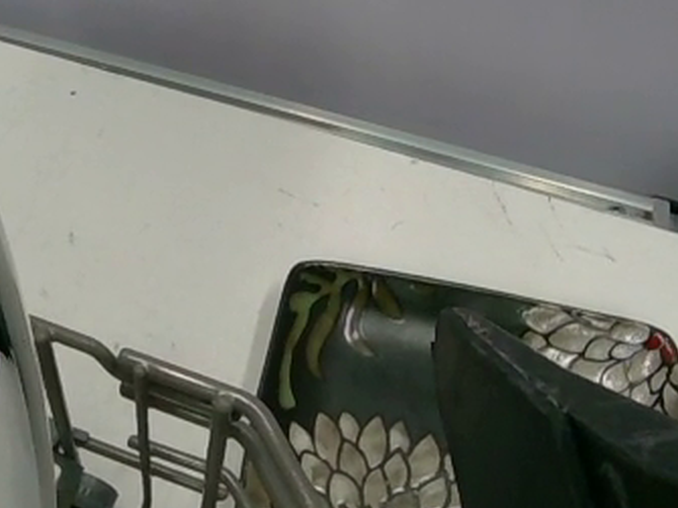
Not the pixel distance, the real one: how far is pixel x=559, y=166 from pixel x=630, y=363 in mm?
Answer:
approx 175 mm
Can you measure pixel x=146, y=57 to pixel x=478, y=349 in mm?
Answer:
Roughly 462 mm.
Need depth of pixel x=294, y=233 from the camera. Give it in mm.
Answer:
Roughly 436 mm from the viewpoint.
What is the depth value of pixel x=630, y=363 in mm?
Answer:
Roughly 398 mm from the viewpoint.
Please tell me the depth of pixel x=146, y=57 as seen from the camera. Give it in mm.
Answer:
It's roughly 533 mm from the lens.
Find the depth of pixel x=73, y=23. Give it in mm.
Answer:
The camera is 523 mm from pixel x=73, y=23.
Work out whether pixel x=559, y=166 or pixel x=478, y=349 is the more distant one.
Answer:
Pixel x=559, y=166 is deeper.
